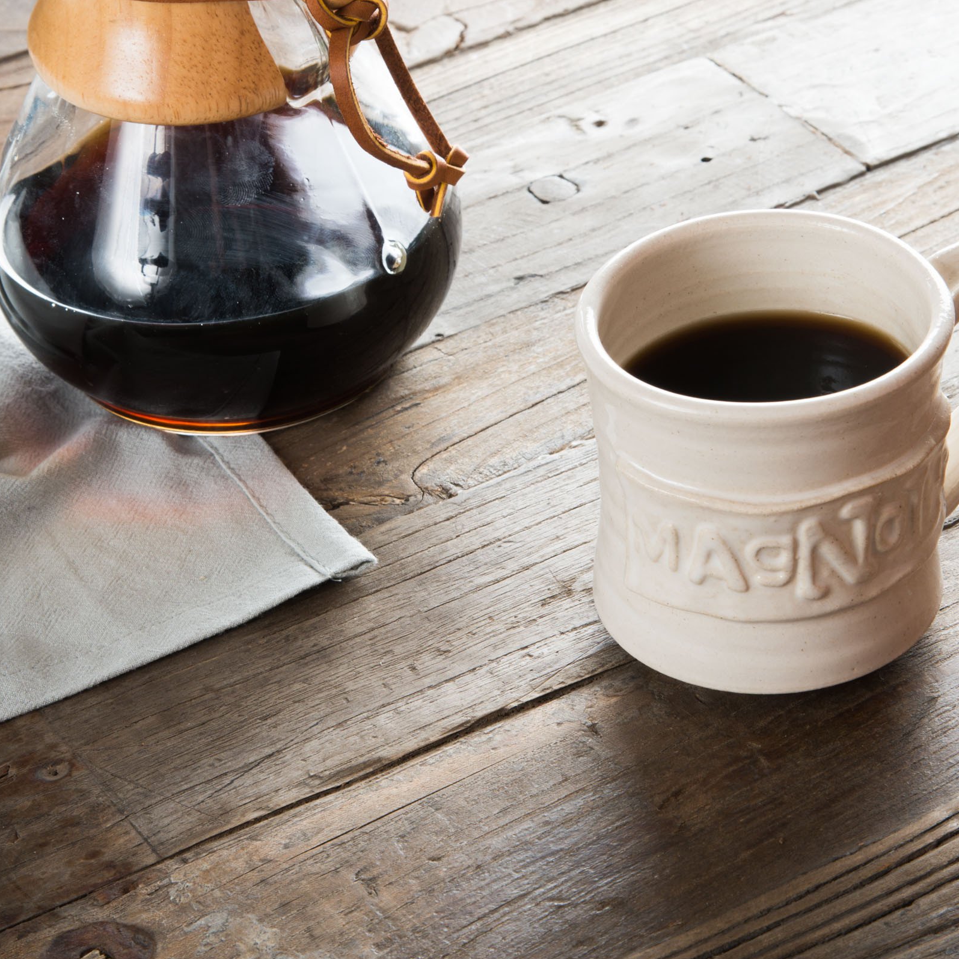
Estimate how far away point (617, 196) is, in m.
1.036
